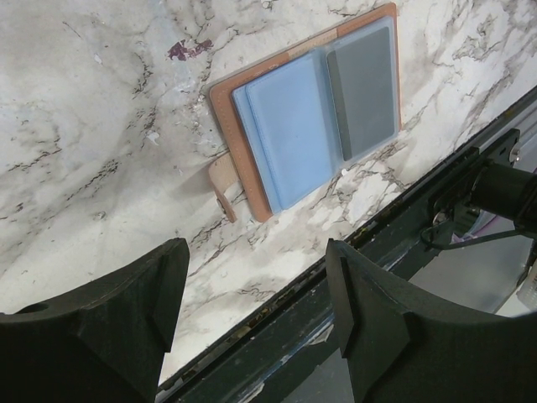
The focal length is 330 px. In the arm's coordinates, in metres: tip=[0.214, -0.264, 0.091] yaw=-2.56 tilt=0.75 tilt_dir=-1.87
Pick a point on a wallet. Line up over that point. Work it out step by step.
Wallet: at (303, 113)
Where the gripper would land: (188, 194)
Error right in the image ≈ 0.081 m
Error up in the image ≈ 0.044 m
Image right, in the arm's axes = (cos(yaw), sin(yaw)) = (cos(-2.56), sin(-2.56)) = (-0.836, -0.549)
Image up, in the arm's axes = (-sin(yaw), cos(yaw)) = (0.549, -0.836)
Move = error right × image right + error up × image up = 0.081 × (-0.836, -0.549) + 0.044 × (0.549, -0.836) = (-0.044, -0.081) m
Goal = tip + move = (0.214, -0.264) + (-0.044, -0.081) = (0.170, -0.345) m
Length of the move = √((-0.044)² + (-0.081)²) = 0.092 m
Lined up already (within 0.02 m)? 0.092 ≥ 0.02, so no
